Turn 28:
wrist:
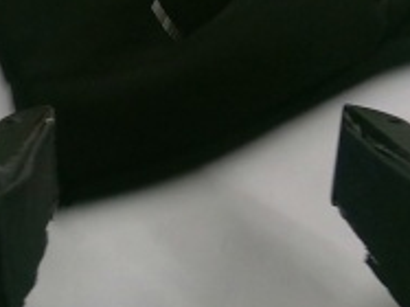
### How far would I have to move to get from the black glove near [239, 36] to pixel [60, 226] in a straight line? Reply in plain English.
approx 7.6cm

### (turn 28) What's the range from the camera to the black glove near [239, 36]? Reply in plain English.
About 14.0cm from the camera.

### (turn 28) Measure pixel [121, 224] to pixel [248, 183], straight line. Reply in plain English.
They're about 3.9cm apart.

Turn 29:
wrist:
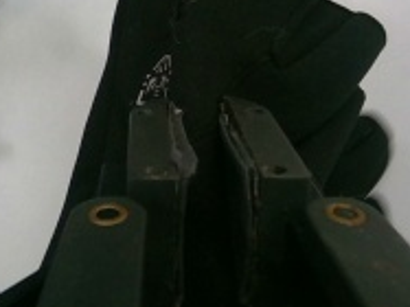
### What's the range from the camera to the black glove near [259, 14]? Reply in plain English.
It's about 12.2cm away.

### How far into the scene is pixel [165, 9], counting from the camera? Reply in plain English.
Looks like 10.9cm.

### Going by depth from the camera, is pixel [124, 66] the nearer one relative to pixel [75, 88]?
Yes

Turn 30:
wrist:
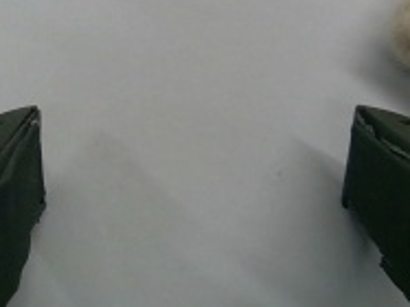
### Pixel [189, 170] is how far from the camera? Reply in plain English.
11.2cm from the camera.

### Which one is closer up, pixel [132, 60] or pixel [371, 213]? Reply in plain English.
Pixel [371, 213] is closer to the camera.

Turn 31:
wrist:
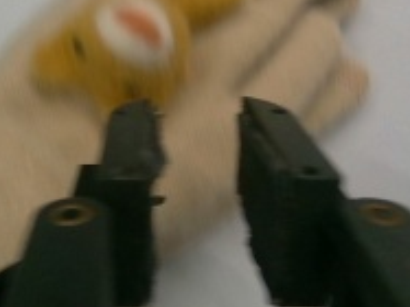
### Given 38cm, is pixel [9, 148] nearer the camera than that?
Yes

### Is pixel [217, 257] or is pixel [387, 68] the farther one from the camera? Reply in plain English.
That would be pixel [387, 68].

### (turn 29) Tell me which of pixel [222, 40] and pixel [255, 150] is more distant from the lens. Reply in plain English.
Pixel [222, 40] lies farther out.

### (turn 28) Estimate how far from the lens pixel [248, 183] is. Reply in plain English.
It's 14.3cm away.

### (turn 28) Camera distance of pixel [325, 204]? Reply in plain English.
14.1cm, roughly.

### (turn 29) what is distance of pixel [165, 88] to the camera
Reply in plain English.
10.8cm.

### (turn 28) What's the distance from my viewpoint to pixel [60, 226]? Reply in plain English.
13.4cm, roughly.

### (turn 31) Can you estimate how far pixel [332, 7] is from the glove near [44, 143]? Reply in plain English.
I'd say 12.8cm.

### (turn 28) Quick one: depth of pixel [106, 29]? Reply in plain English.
Close to 14.8cm.

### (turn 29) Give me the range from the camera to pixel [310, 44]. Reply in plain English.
Looks like 13.0cm.

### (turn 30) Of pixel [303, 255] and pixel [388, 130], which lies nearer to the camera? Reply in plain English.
Pixel [388, 130], I think.

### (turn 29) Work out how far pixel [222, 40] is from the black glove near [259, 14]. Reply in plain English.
approx 1.4cm

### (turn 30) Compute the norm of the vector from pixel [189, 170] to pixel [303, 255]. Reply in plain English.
Best guess: 3.1cm.

